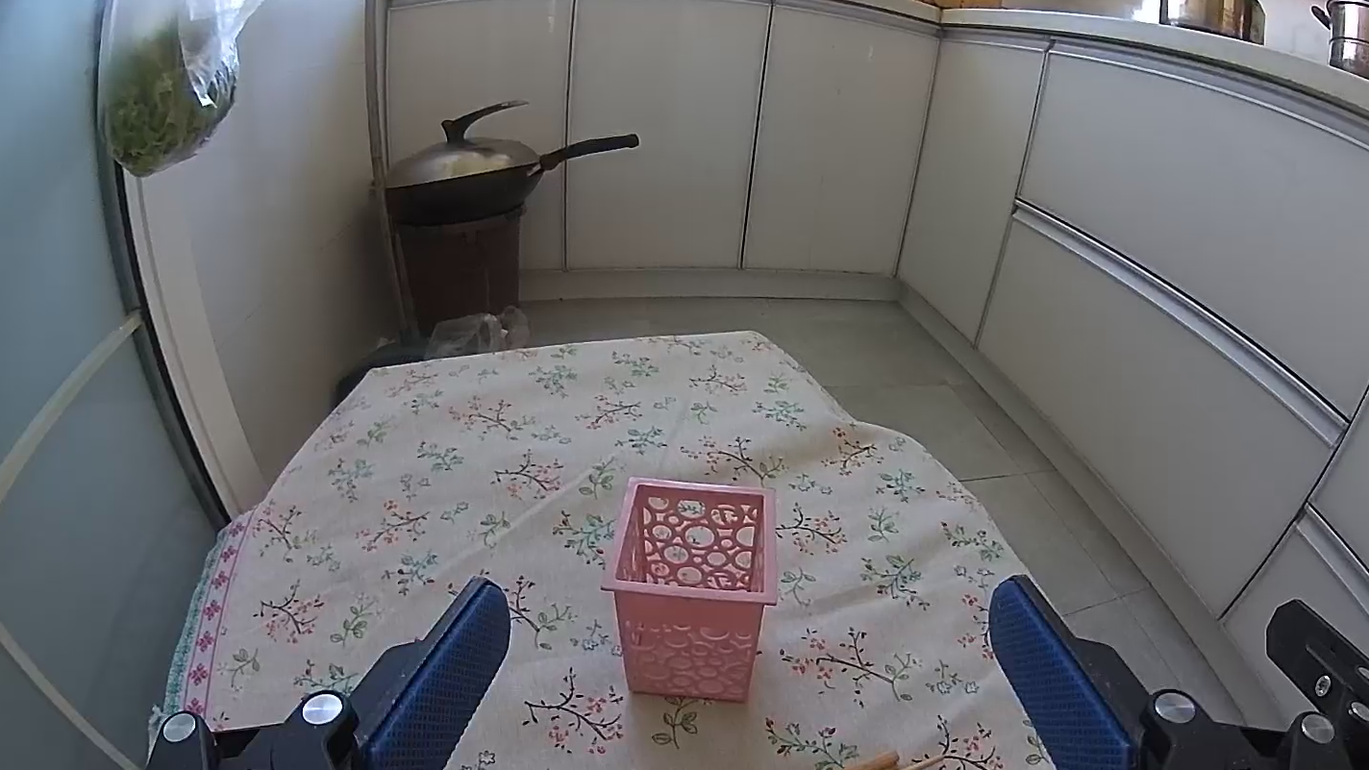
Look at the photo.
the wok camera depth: 0.797 m.
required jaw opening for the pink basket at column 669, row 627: 0.077 m.
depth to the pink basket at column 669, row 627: 0.268 m.
